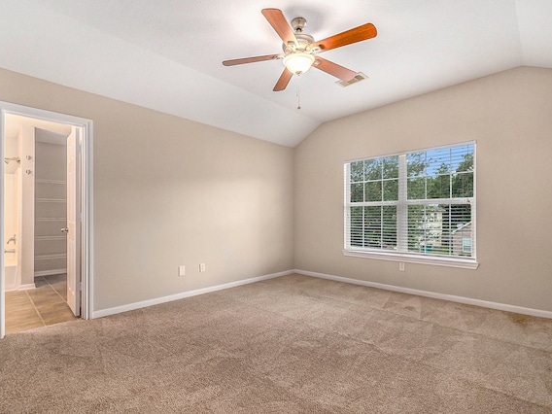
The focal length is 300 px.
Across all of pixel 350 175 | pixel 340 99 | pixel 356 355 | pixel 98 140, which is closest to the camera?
pixel 356 355

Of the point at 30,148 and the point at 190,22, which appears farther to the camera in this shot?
the point at 30,148

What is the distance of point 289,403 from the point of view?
6.17 ft

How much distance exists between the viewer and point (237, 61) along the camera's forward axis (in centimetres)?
246

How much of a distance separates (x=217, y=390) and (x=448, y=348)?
2.01m

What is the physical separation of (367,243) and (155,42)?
4.06 m

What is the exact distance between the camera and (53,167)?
6063 mm

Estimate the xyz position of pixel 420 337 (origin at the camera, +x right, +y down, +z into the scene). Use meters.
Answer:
(1.37, 1.24, 2.88)

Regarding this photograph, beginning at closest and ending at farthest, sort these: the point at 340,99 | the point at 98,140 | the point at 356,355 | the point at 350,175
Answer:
the point at 356,355 < the point at 98,140 < the point at 340,99 < the point at 350,175

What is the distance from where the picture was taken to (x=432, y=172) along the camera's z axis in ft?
14.0

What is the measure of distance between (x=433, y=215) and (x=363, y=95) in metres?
1.95

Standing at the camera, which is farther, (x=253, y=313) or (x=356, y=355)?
(x=253, y=313)

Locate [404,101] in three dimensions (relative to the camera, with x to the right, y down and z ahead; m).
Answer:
(1.89, -1.55, 4.46)

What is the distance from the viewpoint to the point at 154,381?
210 cm

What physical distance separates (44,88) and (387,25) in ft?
11.1

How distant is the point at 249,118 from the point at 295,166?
5.19 ft

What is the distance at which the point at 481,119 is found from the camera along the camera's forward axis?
12.5 feet

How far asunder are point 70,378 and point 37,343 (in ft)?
2.93

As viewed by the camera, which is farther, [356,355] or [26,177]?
[26,177]

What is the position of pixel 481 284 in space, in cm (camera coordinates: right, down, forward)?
(255, 96, 379)

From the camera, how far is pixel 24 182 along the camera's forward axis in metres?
4.99

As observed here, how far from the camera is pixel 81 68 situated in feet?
9.97

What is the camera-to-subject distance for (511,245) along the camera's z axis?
142 inches
